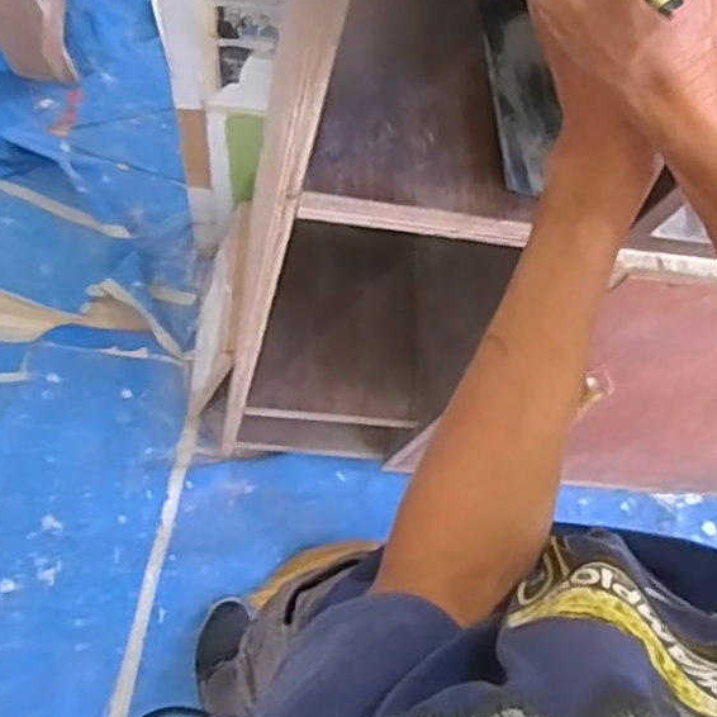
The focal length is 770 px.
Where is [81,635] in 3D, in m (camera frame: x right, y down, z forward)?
(-0.457, 0.445, 1.322)

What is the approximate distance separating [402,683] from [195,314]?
51.38 inches

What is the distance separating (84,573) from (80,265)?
59.0 cm

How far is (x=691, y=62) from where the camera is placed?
29.0cm

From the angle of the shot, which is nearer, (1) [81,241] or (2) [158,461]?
(2) [158,461]

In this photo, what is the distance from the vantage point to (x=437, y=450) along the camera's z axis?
1.338ft

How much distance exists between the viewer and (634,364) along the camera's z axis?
86.7 centimetres

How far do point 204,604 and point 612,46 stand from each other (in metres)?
1.262

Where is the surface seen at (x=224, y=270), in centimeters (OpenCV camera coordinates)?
(-22.4, -15.1, 126.6)

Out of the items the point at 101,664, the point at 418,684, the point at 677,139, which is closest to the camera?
the point at 418,684

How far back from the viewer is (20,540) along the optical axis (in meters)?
1.374

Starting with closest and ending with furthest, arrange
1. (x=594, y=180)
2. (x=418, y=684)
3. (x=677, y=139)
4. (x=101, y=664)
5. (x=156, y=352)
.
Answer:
(x=418, y=684), (x=677, y=139), (x=594, y=180), (x=101, y=664), (x=156, y=352)

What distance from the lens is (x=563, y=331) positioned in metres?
0.378

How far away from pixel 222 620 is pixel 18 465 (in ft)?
1.487

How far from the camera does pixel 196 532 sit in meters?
1.397

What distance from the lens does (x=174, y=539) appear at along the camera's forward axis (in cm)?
138.8

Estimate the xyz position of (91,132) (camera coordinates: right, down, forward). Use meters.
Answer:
(-0.595, -0.507, 1.645)

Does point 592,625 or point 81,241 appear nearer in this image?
point 592,625

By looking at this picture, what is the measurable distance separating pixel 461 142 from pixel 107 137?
49.64 inches

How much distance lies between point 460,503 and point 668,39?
0.229 m

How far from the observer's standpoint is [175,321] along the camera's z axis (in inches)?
58.71

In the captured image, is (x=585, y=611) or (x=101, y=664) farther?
(x=101, y=664)

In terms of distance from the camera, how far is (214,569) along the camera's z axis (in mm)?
1387
